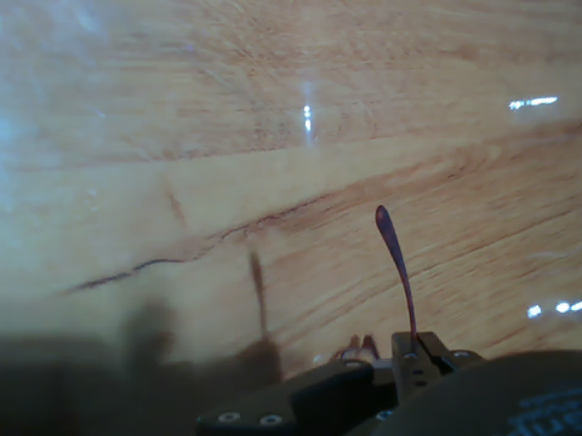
- is point (431, 288) further away than 50 cm from cam
(Y/N)
- N
- Estimate the camera's range to point (137, 82). No need to be exact. Tell me briefly.
- 29 cm.
- Give me the range from the camera to point (21, 82). No need to be exact. Tell me briefly.
- That's 26 cm.
- Could you tell me how far apart point (137, 82) and point (89, 321) really are? No need to be exact. Tell me briefly.
- They're about 12 cm apart.
- I'd like to know the distance between point (431, 288) and point (448, 166). No need to be exact. Tell me briefly.
- Roughly 9 cm.
- Point (568, 76) or point (448, 166): which one is nearer the camera? Tell me briefly.
- That would be point (448, 166).
- Point (56, 351) to point (21, 82), how far? No need to be exact. Tell me briefly.
- Looks like 13 cm.
